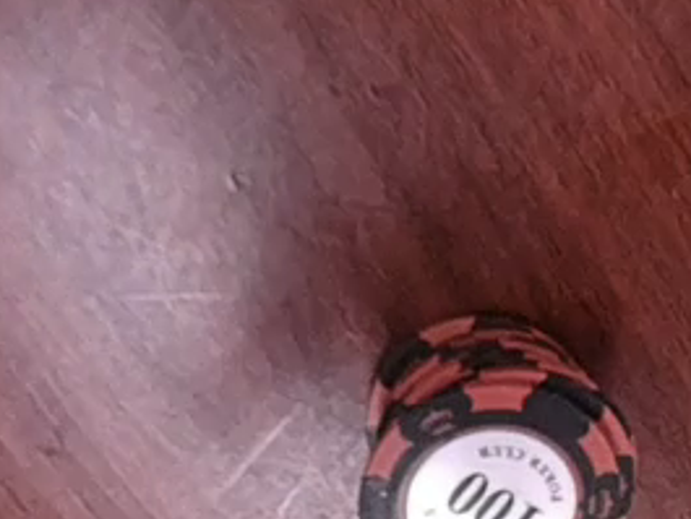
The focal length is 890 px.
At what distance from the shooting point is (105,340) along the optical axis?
16.4 centimetres

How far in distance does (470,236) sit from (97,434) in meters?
0.08

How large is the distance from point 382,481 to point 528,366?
0.03 m

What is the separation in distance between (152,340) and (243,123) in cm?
4.4

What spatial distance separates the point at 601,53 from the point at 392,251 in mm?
51

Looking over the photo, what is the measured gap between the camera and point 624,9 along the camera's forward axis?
0.14 metres

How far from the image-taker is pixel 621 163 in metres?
0.15

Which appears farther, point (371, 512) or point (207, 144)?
point (207, 144)

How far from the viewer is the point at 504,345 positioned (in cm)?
14.2

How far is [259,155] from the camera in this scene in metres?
0.15

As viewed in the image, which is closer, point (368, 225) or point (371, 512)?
point (371, 512)

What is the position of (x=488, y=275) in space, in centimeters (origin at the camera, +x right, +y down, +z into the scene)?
(2.5, 0.3, 15.6)

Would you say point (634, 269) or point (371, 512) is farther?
point (634, 269)

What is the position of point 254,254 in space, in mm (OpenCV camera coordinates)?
(-16, -1, 158)

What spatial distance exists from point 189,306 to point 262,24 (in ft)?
0.17

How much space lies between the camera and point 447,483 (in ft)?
0.42

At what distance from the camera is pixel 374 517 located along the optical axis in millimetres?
130

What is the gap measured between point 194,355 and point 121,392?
0.056 ft

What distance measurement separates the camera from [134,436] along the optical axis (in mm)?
167

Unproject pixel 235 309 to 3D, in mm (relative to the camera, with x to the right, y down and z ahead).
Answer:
(-20, 9, 161)

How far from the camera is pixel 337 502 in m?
0.17
